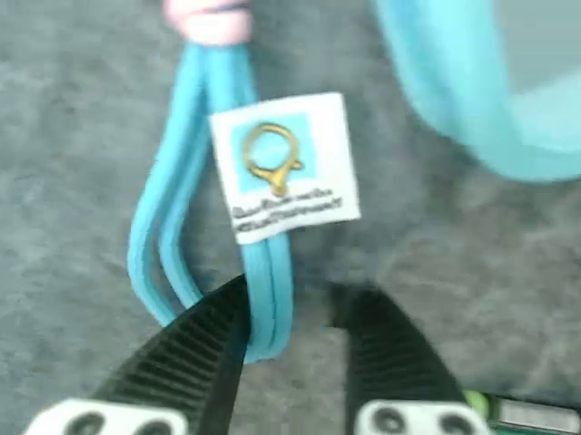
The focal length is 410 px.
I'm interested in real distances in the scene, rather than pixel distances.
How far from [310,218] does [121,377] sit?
0.054 meters

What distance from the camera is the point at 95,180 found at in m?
0.111

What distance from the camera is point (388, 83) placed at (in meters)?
0.097

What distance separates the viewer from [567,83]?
94 millimetres

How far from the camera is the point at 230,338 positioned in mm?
101

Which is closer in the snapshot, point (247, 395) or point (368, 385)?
point (368, 385)

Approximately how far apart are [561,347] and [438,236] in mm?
61

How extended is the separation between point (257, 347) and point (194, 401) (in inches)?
1.76

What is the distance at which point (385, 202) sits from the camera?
11.1cm

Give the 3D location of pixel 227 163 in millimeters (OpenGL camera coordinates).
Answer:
(-14, 12, -95)

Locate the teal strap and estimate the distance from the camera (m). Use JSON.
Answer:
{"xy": [168, 227], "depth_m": 0.115}

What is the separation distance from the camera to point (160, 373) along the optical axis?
8.8 cm

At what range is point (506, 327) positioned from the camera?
0.130 metres

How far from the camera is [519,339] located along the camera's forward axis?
0.433 ft

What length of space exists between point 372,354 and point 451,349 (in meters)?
0.054

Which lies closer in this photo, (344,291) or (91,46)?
(91,46)

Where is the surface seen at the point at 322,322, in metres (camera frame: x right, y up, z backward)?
(0.012, -0.035, -0.132)

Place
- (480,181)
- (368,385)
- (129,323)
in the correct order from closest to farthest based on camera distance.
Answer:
1. (368,385)
2. (480,181)
3. (129,323)
